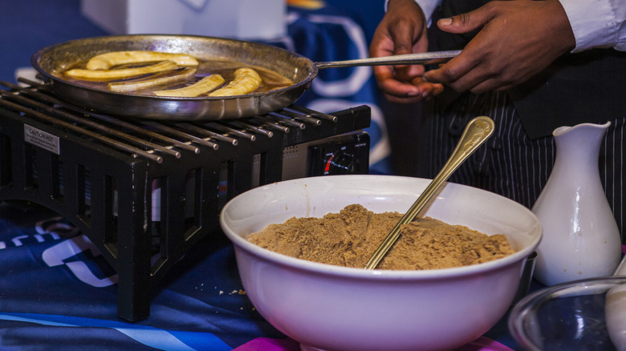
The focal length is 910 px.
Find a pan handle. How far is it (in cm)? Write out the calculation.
Pixel: (394, 59)
Opposite edges: (315, 64), (460, 51)
Span in the image = √((460 − 315)² + (64 − 51)²) = 146 px
Physical span ≈ 16.1 cm
Distance = focal length × physical span ÷ span in the image = 910 × 16.1 ÷ 146 = 100.3 cm
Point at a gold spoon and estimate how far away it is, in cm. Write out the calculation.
Pixel: (453, 163)
Opposite edges: (367, 268), (489, 118)
Span in the image = √((489 − 367)² + (268 − 118)²) = 193 px
Physical span ≈ 18.5 cm
Distance = focal length × physical span ÷ span in the image = 910 × 18.5 ÷ 193 = 87.2 cm
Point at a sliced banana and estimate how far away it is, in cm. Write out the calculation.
Pixel: (137, 58)
Opposite edges: (87, 61), (195, 58)
Span in the image = √((195 − 87)² + (61 − 58)²) = 108 px
Physical span ≈ 13.4 cm
Distance = focal length × physical span ÷ span in the image = 910 × 13.4 ÷ 108 = 112.9 cm
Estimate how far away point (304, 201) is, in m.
0.875
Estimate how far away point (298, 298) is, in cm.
73.1
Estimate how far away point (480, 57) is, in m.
1.019
